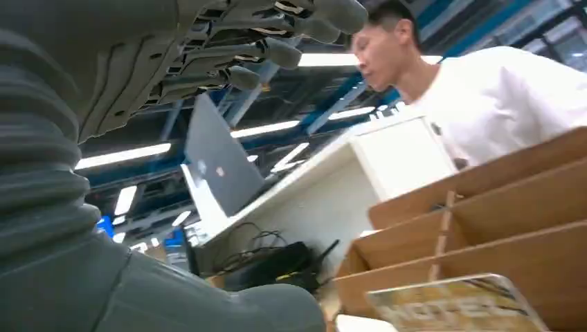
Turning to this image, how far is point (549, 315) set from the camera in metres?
0.13

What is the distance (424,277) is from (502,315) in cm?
9.0

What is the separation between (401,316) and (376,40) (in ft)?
2.45

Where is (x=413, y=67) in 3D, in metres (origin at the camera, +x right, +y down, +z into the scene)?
(0.292, -0.267, 0.765)

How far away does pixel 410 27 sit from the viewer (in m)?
0.74

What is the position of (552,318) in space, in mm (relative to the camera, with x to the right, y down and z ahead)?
(113, 66, 133)

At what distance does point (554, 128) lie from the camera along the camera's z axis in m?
0.61

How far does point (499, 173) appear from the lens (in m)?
0.20

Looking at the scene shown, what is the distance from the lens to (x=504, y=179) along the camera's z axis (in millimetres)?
199

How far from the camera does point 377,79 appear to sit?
0.78 metres

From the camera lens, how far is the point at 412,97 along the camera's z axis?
0.80 metres

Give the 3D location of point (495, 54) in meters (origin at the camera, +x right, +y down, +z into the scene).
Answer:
(0.452, -0.269, 0.681)

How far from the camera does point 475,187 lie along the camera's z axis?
21.4 centimetres

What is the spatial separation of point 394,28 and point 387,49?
54 millimetres

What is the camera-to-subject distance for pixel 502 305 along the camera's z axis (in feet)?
0.29
